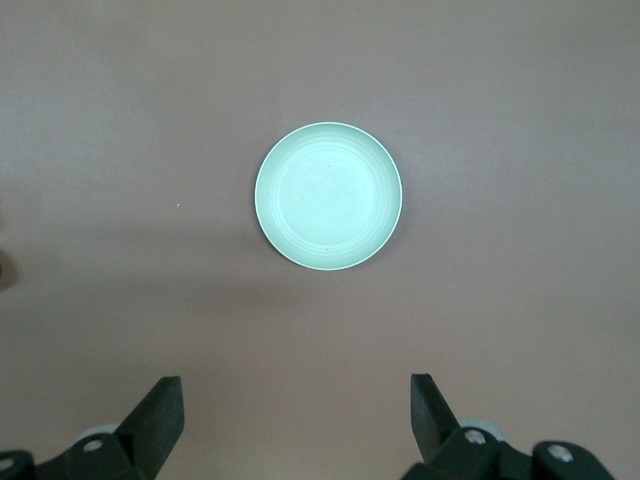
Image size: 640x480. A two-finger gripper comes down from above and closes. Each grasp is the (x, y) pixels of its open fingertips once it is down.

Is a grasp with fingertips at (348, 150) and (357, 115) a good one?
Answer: Yes

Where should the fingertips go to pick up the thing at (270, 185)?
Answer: [[249, 229], [292, 200]]

